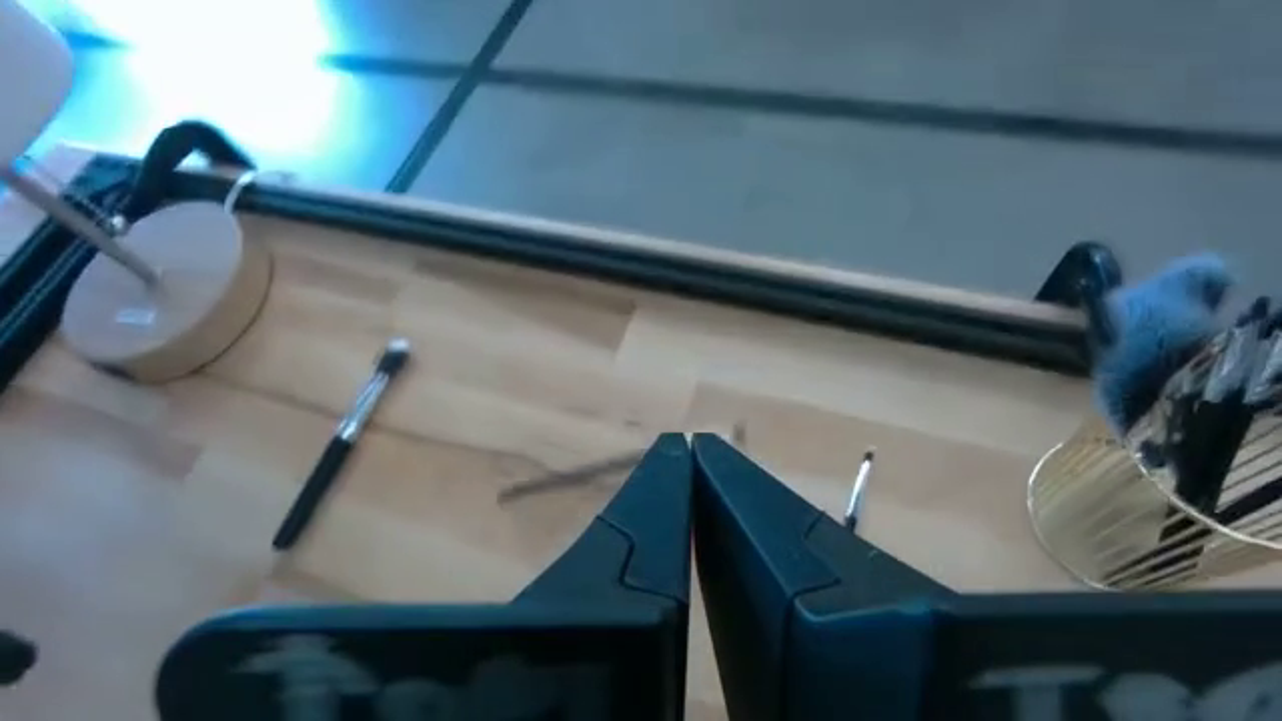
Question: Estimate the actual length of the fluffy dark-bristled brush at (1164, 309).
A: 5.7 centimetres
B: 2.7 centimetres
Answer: A: 5.7 centimetres

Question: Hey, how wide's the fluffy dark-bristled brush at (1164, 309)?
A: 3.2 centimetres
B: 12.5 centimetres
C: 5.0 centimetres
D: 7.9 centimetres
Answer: A: 3.2 centimetres

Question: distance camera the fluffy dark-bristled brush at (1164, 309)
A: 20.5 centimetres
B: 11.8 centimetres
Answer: A: 20.5 centimetres

